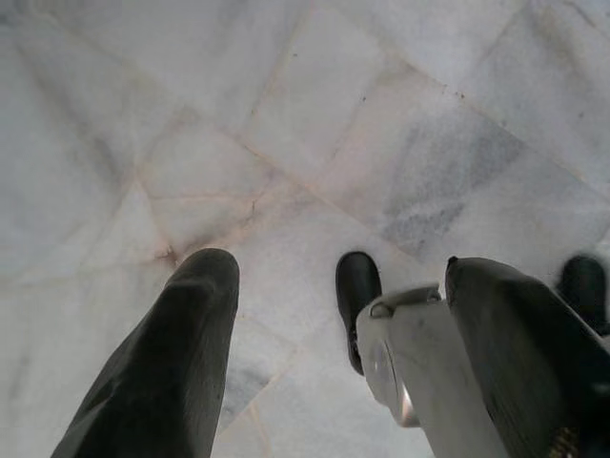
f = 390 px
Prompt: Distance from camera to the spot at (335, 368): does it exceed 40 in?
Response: Nope

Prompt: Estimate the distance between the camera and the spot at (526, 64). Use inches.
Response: 24.0 in

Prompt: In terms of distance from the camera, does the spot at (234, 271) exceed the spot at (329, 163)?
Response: Nope

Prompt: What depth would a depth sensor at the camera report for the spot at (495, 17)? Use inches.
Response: 23.9 in

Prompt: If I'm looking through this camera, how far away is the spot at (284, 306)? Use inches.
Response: 25.3 in

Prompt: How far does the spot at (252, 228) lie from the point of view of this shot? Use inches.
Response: 25.1 in

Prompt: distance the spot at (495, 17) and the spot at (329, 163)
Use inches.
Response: 13.7 in

